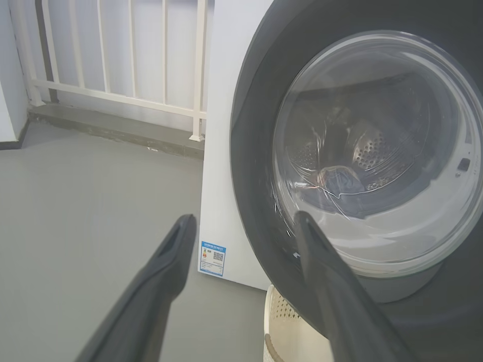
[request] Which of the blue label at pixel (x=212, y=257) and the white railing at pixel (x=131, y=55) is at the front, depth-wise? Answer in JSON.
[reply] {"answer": "blue label"}
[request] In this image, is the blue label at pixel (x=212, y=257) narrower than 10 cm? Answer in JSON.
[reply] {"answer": true}
